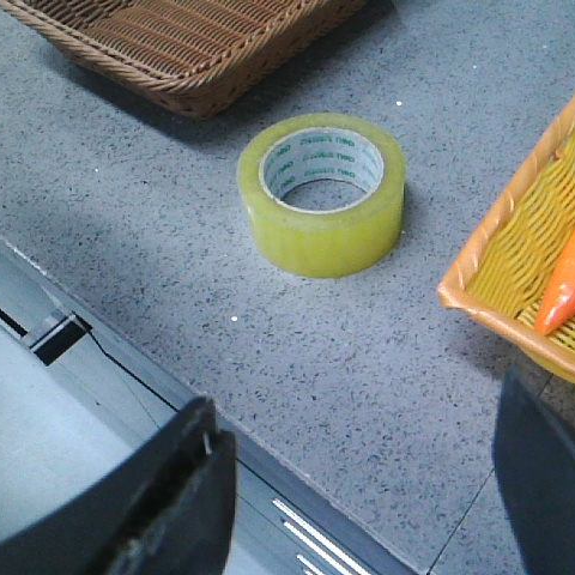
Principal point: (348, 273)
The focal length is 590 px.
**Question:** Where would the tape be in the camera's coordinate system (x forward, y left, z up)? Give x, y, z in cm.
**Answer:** (41.9, 3.4, 8.7)

